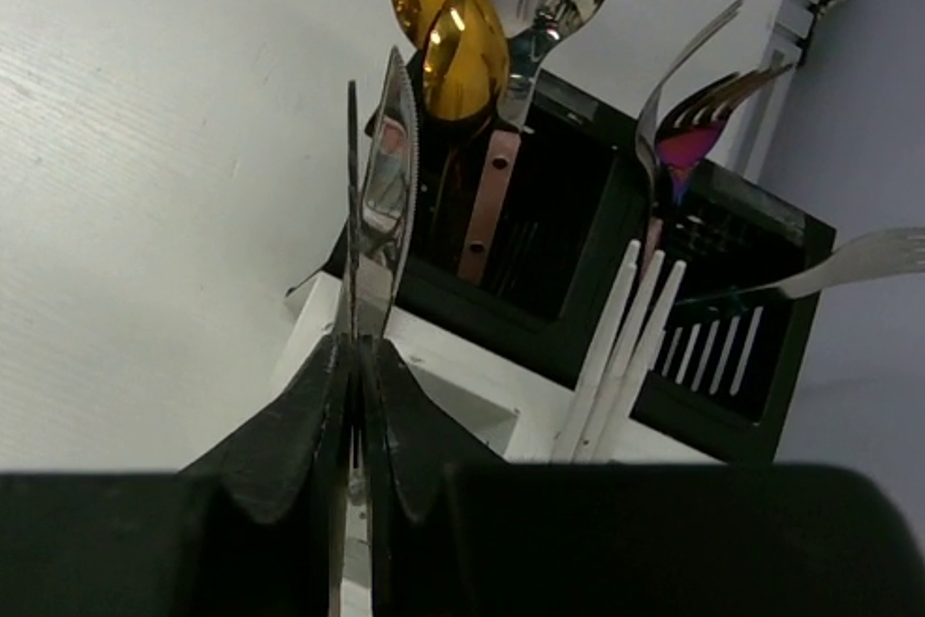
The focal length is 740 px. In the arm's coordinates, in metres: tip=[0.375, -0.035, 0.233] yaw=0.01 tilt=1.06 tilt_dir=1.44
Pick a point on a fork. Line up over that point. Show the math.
Fork: pixel (901, 251)
Where the gripper would land: (252, 374)
Error right in the image ≈ 0.219 m
Error up in the image ≈ 0.042 m
Image right, in the arm's axes = (cos(yaw), sin(yaw)) = (cos(0.01), sin(0.01)) = (1.000, 0.010)
Image up, in the arm's axes = (-sin(yaw), cos(yaw)) = (-0.010, 1.000)
Move = error right × image right + error up × image up = 0.219 × (1.000, 0.010) + 0.042 × (-0.010, 1.000) = (0.219, 0.044) m
Target = tip + move = (0.375, -0.035) + (0.219, 0.044) = (0.594, 0.009) m
Distance to move = √(0.219² + 0.044²) = 0.223 m
Lined up already (within 0.02 m)? 0.223 ≥ 0.02, so no
